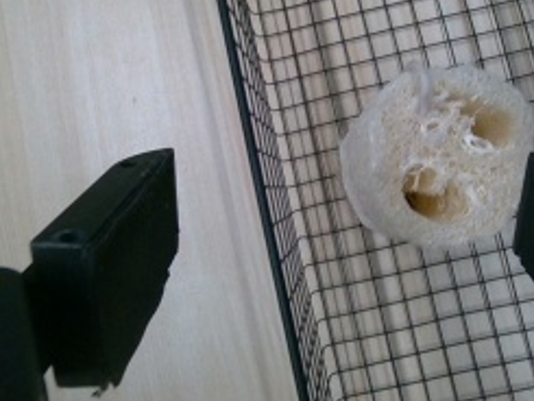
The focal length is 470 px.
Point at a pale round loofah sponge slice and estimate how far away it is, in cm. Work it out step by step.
Position in the image: (437, 142)
Endpoints: (412, 243), (456, 67)
Size in pixels = √((456 − 412)² + (243 − 67)²) = 181 px
True size ≈ 5.8 cm
Depth = focal length × true size / size in pixels = 470 × 5.8 / 181 = 15.1 cm
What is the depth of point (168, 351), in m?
0.23
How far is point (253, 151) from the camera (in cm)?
16.0
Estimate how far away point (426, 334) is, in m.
0.23
